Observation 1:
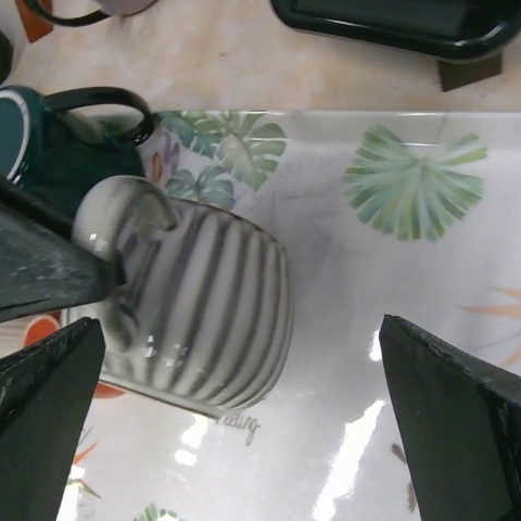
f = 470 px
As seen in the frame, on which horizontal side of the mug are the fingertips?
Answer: right
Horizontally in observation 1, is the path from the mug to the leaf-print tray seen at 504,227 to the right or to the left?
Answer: right
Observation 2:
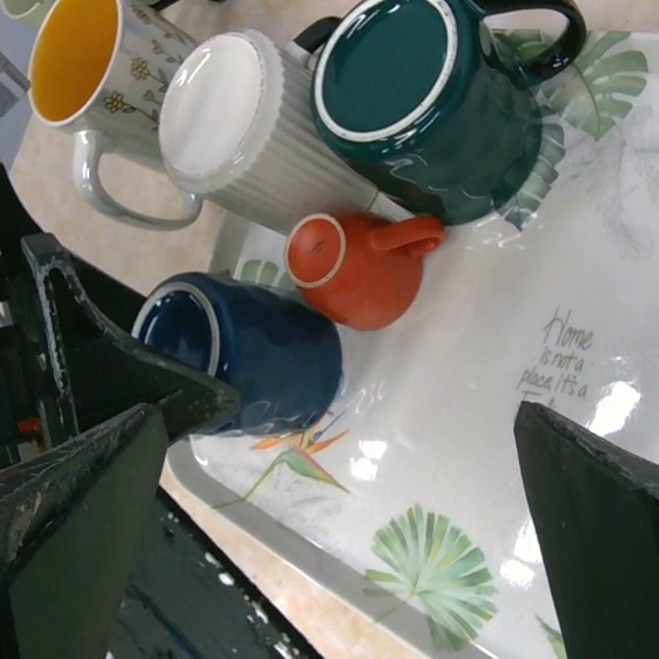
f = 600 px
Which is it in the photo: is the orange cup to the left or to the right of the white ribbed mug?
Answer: right
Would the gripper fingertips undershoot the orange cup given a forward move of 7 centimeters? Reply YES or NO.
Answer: YES
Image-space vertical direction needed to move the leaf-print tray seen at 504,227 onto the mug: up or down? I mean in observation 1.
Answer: down
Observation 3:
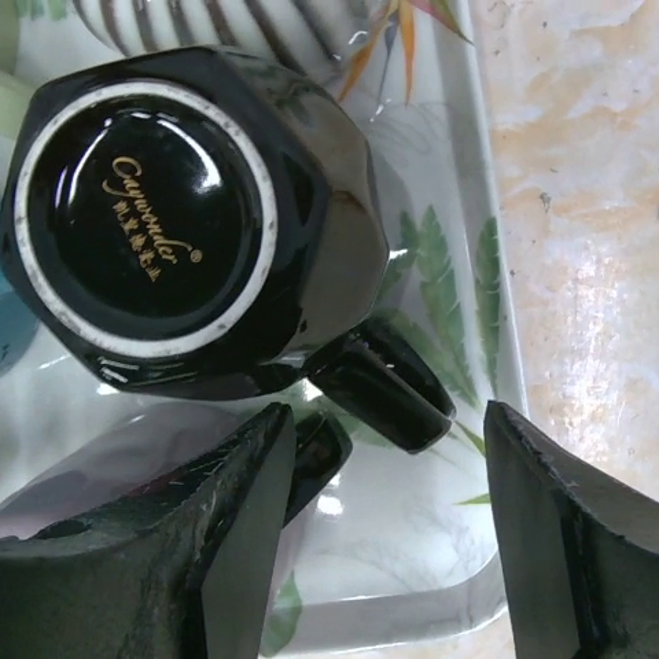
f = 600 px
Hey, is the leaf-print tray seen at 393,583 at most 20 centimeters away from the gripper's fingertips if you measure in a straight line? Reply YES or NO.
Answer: YES
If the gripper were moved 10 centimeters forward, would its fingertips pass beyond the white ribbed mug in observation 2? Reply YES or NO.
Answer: NO
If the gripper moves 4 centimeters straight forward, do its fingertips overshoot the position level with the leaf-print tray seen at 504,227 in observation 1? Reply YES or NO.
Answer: NO
